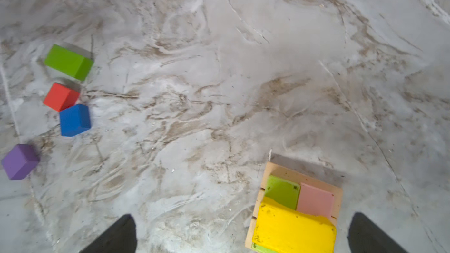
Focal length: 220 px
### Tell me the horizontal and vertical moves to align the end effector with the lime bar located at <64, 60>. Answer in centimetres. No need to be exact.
24 cm to the left, 0 cm up

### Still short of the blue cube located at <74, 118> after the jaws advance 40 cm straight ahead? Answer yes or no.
No

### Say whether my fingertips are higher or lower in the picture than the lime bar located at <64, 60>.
Lower

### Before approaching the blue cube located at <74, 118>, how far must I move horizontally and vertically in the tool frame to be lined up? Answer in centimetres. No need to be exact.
21 cm to the left, 5 cm down

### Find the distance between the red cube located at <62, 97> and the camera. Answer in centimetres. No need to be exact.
28 cm

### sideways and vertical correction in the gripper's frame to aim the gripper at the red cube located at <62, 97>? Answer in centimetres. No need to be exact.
23 cm to the left, 3 cm down

